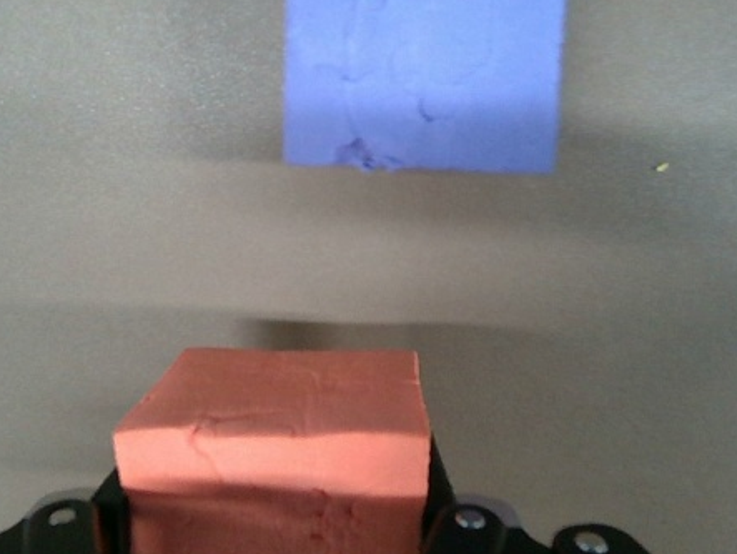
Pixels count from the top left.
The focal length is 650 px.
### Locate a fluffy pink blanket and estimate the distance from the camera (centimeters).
Not in the image.

### How far is the purple-blue cube near (x=428, y=34) from where the picture was taken?
Approx. 14.0 centimeters.

### Is the orange block near (x=273, y=489) out past 20 centimeters from the camera? Return a boolean.
False

### Work out how far the spot at (x=7, y=130) is from the spot at (x=265, y=105).
Approx. 8.5 centimeters.

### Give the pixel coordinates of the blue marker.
Not in frame.

